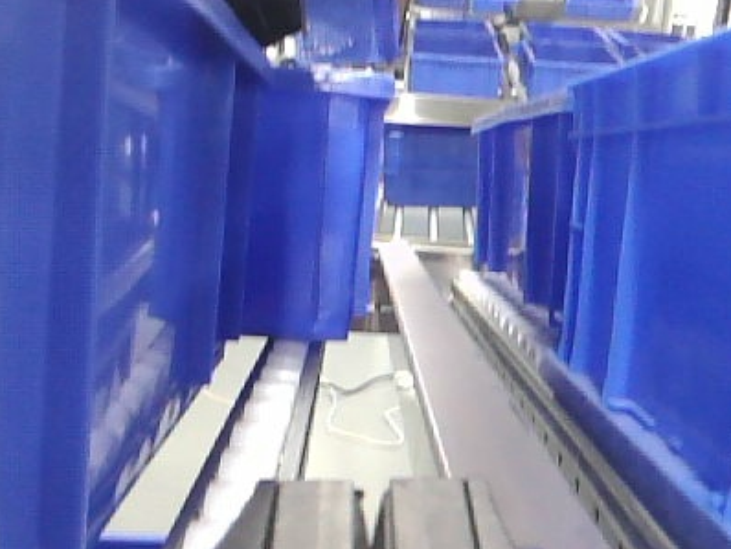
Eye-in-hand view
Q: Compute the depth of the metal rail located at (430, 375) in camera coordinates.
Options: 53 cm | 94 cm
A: 53 cm
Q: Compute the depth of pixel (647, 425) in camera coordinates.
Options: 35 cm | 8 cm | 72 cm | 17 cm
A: 35 cm
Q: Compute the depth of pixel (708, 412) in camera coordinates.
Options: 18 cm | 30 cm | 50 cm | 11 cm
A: 30 cm
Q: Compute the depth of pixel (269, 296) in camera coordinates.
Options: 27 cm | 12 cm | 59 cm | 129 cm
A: 59 cm
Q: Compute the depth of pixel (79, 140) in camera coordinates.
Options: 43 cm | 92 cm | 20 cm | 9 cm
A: 20 cm
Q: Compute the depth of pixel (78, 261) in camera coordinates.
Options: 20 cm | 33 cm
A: 20 cm
